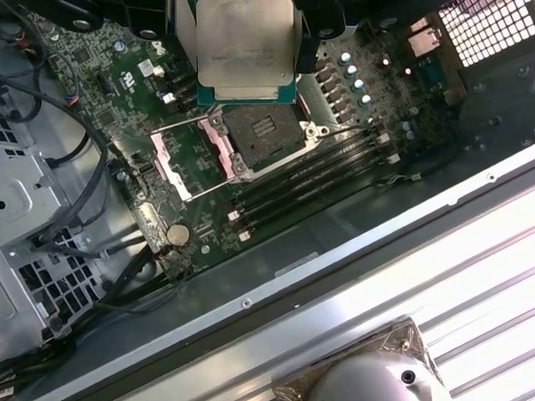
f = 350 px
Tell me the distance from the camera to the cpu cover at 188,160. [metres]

0.318 metres

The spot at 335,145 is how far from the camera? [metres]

0.318 metres

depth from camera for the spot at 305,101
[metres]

0.314 metres

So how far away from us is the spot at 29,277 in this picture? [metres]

0.255 metres

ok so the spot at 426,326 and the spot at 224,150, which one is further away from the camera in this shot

the spot at 426,326

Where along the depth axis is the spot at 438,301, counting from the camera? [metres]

0.363 metres

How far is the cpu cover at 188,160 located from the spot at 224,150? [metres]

0.036 metres

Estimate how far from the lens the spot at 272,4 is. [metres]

0.150 metres

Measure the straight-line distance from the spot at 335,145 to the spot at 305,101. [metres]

0.048 metres

